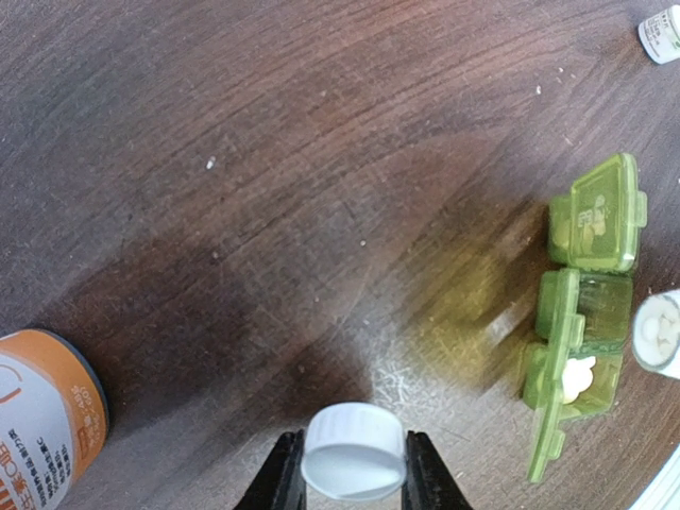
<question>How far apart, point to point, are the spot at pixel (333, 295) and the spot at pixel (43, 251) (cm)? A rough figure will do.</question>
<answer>approx. 10 centimeters</answer>
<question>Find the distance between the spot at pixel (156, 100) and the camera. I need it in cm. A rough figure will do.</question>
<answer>approx. 10 centimeters</answer>
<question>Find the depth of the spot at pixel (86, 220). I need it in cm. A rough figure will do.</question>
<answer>approx. 10 centimeters</answer>
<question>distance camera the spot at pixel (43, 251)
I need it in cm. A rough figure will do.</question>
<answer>approx. 9 centimeters</answer>
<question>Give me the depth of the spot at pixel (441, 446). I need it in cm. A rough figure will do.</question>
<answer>approx. 12 centimeters</answer>
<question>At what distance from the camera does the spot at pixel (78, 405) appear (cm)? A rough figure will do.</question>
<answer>approx. 8 centimeters</answer>
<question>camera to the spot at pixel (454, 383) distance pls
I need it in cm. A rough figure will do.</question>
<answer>approx. 12 centimeters</answer>
